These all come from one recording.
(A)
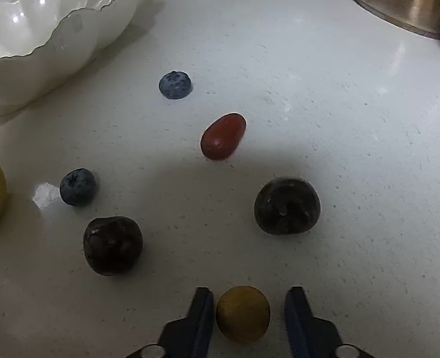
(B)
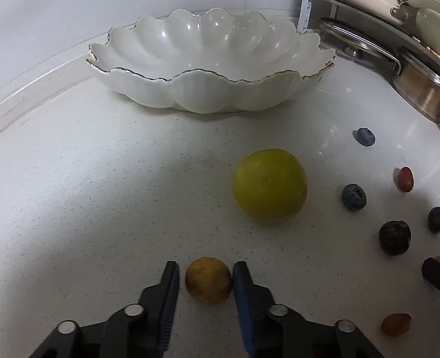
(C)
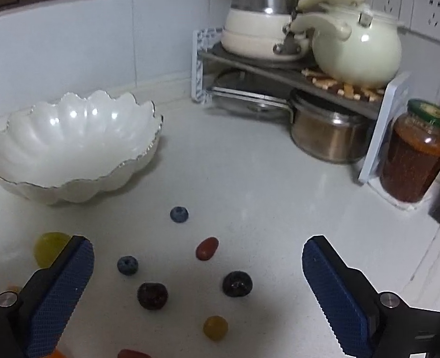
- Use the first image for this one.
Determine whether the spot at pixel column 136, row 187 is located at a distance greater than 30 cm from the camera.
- No.
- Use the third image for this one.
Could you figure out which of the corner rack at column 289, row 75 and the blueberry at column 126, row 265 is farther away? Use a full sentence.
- Between the corner rack at column 289, row 75 and the blueberry at column 126, row 265, the one lying at greater depth is the corner rack.
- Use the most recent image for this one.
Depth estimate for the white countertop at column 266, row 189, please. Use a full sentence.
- Measured from the camera, the white countertop at column 266, row 189 is 42.5 cm away.
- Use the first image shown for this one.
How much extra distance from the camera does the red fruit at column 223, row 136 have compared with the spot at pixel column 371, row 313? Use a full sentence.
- From the camera, the red fruit at column 223, row 136 is more distant than the spot at pixel column 371, row 313 by 4.9 cm.
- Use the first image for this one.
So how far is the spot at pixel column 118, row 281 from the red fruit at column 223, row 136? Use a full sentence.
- The real-world distance between the spot at pixel column 118, row 281 and the red fruit at column 223, row 136 is approximately 9.3 cm.
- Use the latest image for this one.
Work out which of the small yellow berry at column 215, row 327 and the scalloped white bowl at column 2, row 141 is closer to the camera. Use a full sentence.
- The nearer to the camera, of the small yellow berry at column 215, row 327 and the scalloped white bowl at column 2, row 141, is the small yellow berry.
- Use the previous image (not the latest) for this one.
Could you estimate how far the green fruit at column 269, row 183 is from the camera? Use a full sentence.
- Relative to the camera, the green fruit at column 269, row 183 sits at a depth of 12.6 cm.
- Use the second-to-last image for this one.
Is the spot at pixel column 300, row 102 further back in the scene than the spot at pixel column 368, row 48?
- No.
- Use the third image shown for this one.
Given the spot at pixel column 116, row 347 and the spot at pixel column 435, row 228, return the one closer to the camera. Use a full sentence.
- Between the spot at pixel column 435, row 228 and the spot at pixel column 116, row 347, the nearer to the camera turns out to be the spot at pixel column 116, row 347.
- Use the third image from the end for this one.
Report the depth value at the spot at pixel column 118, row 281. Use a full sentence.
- The distance from the camera to the spot at pixel column 118, row 281 is 13.4 cm.
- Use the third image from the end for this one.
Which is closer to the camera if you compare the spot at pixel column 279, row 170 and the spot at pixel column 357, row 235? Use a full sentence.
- Comparing how far the spot at pixel column 279, row 170 and the spot at pixel column 357, row 235 are from the camera, the nearer is the spot at pixel column 357, row 235.
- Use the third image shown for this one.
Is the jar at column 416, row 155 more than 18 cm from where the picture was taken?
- Yes.
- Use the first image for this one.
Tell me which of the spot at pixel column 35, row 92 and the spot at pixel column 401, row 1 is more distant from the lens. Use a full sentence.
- From the camera's viewpoint, the farther of the spot at pixel column 35, row 92 and the spot at pixel column 401, row 1 is the spot at pixel column 401, row 1.
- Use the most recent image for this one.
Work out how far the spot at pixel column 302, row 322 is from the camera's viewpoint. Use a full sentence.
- The depth at the spot at pixel column 302, row 322 is 26.0 cm.
